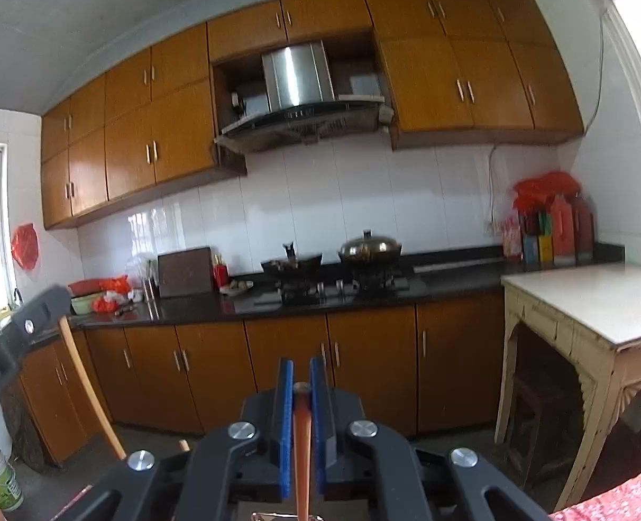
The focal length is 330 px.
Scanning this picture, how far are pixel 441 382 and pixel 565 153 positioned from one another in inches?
61.59

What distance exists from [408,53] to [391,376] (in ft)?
5.046

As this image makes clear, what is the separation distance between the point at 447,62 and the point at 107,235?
2534mm

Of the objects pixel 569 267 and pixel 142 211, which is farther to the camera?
pixel 142 211

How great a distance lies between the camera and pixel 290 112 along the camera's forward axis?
1.383 m

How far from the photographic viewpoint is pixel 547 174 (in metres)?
1.535

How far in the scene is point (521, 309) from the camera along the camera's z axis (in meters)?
1.002

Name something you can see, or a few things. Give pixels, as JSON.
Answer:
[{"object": "green-labelled container", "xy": [3, 481]}, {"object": "red patterned cloth", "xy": [620, 519]}, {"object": "reddish-brown chopstick", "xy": [302, 477]}]

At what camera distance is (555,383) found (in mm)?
885

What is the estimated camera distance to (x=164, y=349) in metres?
1.476

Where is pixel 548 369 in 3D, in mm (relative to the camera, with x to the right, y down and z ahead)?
(904, 402, 993)

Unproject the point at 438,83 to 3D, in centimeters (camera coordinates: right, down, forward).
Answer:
(57.7, -86.2, 133.7)

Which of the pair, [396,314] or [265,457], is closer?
[265,457]

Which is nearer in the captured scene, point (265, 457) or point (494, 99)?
point (265, 457)

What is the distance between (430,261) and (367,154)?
2.301ft

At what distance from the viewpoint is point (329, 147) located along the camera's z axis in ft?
5.965

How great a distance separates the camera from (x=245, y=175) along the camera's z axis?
190.6 centimetres

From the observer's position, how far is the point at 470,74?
4.282 ft
